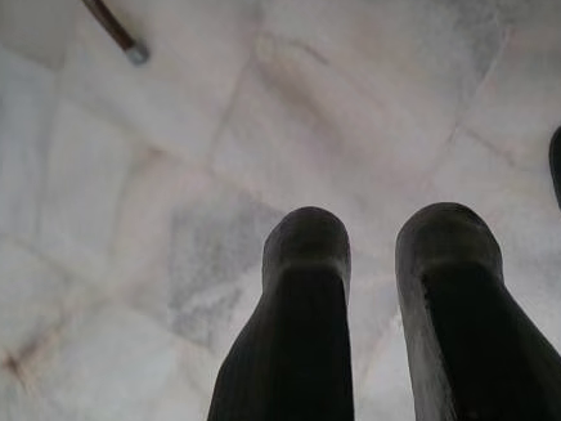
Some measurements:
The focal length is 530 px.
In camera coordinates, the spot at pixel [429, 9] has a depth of 588 mm.
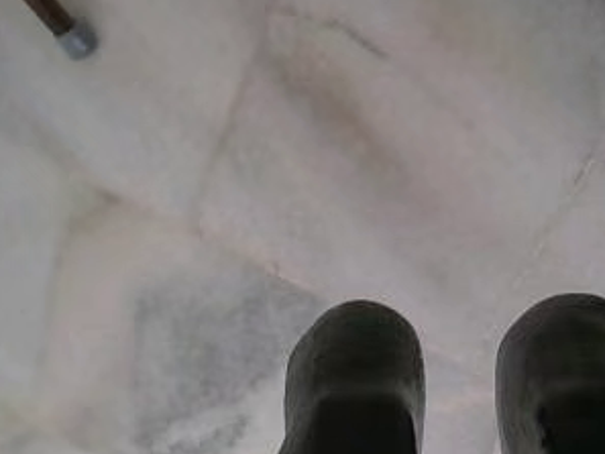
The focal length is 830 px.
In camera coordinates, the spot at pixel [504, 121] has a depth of 606 mm.
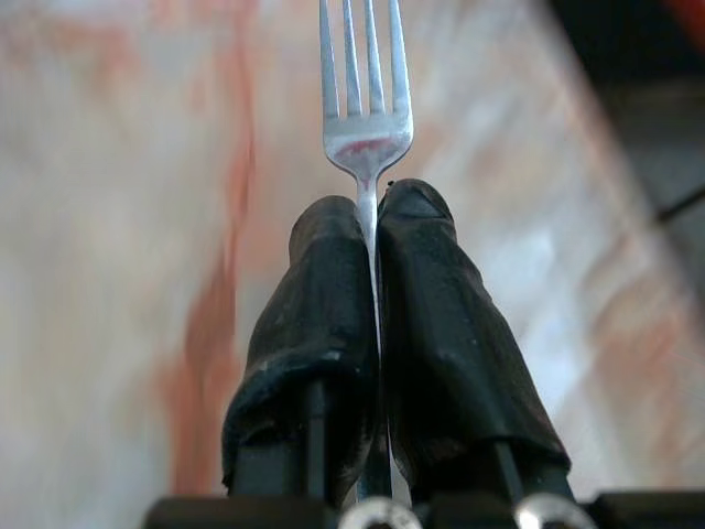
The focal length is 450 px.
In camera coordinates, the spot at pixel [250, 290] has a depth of 146 mm.
